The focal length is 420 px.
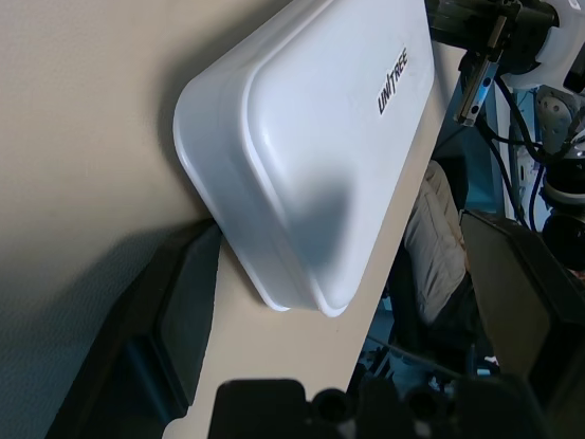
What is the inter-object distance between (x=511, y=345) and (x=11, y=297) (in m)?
0.11

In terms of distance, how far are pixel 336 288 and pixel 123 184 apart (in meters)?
0.08

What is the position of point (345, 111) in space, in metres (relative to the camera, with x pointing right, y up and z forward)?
(0.019, 0.039, 0.150)

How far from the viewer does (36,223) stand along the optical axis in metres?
0.09

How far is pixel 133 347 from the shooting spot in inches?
3.14

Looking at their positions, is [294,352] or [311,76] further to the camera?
[294,352]

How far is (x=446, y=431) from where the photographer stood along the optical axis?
0.191 feet

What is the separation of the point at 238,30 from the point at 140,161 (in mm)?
63

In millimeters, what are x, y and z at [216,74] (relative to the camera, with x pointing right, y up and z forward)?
(-20, 39, 113)

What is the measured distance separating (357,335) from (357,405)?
0.19m

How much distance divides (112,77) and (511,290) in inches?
4.19

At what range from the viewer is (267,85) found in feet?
0.36

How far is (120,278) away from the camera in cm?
10.8

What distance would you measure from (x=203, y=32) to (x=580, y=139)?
0.44 meters

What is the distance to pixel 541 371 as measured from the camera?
0.08 metres

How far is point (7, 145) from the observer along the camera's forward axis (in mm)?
84

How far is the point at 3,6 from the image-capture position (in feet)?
0.27

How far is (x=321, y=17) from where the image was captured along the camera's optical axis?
0.14m

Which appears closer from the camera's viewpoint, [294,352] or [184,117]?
[184,117]

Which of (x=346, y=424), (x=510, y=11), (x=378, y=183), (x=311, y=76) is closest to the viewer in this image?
(x=346, y=424)

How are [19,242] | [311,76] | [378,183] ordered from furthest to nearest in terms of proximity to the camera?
[378,183] > [311,76] > [19,242]

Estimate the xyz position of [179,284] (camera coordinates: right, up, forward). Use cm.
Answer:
(-2.5, -1.4, 9.4)
